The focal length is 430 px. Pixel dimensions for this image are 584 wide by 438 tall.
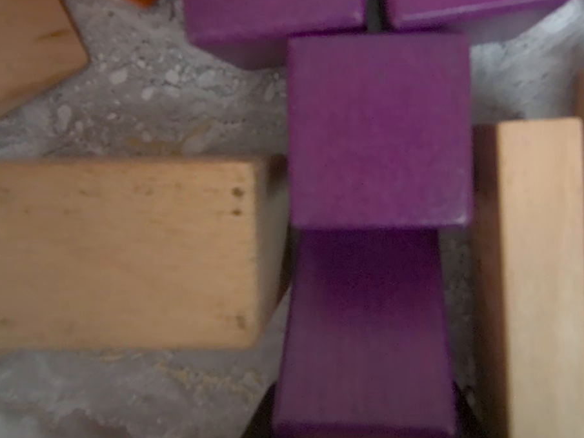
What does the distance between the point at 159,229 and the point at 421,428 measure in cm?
5.0

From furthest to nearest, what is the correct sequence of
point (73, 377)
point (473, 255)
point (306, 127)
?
point (73, 377) → point (473, 255) → point (306, 127)

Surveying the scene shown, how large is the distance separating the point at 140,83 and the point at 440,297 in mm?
79

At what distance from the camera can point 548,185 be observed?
0.067m

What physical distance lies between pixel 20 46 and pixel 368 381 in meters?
0.097

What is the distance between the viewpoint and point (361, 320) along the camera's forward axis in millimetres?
78

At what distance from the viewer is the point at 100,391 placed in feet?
0.386

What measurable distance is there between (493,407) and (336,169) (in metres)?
0.055

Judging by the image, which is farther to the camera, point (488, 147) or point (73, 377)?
point (73, 377)

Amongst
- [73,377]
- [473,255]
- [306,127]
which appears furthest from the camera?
[73,377]

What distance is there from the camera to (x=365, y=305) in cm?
7.9

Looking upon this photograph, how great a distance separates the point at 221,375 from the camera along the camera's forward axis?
0.365 feet

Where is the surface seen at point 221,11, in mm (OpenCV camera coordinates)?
(-11, -31, 68)

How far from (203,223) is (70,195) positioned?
0.073 feet

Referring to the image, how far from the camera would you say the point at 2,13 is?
10.0 centimetres

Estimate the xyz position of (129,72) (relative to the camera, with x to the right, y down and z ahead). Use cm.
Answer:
(-3.6, -3.2, 10.4)

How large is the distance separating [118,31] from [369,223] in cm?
7.4

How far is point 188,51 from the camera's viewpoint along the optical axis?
10.0 cm

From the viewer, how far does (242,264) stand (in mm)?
74

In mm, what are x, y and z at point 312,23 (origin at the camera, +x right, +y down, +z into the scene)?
(3, -29, 66)

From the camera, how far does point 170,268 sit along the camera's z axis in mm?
77

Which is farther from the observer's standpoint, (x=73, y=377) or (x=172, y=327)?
(x=73, y=377)
